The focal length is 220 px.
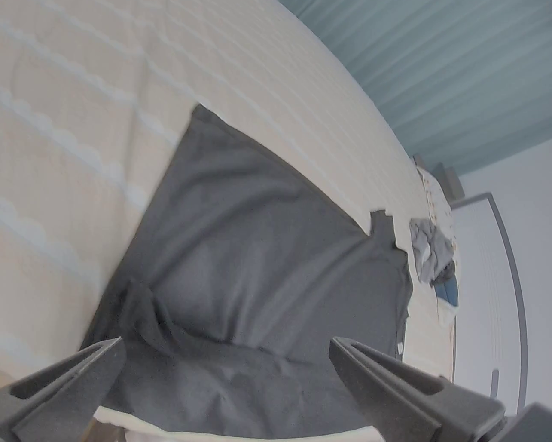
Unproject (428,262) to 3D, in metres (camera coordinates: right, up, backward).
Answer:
(0.516, -0.127, -0.691)

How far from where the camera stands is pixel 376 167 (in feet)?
2.190

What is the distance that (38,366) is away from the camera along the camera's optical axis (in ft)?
0.250

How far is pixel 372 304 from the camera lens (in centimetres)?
39.0

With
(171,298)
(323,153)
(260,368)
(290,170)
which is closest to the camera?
(171,298)

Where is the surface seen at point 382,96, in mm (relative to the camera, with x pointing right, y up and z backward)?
(753, 833, -1390)

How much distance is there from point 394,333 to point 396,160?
30.91 inches

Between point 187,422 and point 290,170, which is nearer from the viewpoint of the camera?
point 187,422

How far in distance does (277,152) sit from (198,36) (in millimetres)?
248

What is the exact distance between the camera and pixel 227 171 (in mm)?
238

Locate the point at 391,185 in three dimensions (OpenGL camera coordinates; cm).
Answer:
(39.9, 12.3, -74.5)

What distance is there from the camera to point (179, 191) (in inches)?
7.50

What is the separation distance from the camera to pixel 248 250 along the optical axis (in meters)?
0.225

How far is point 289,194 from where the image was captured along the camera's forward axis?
0.301m

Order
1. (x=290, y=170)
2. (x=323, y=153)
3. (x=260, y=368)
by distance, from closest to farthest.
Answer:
1. (x=260, y=368)
2. (x=290, y=170)
3. (x=323, y=153)

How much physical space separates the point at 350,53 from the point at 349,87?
61.1 cm

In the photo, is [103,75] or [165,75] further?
[165,75]

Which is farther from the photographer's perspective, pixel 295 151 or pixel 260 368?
pixel 295 151

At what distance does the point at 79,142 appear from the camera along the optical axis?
13.6cm

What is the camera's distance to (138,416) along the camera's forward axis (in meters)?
0.111

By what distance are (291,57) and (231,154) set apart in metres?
0.475

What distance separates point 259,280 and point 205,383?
11.0 centimetres

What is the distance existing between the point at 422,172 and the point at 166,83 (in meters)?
1.689
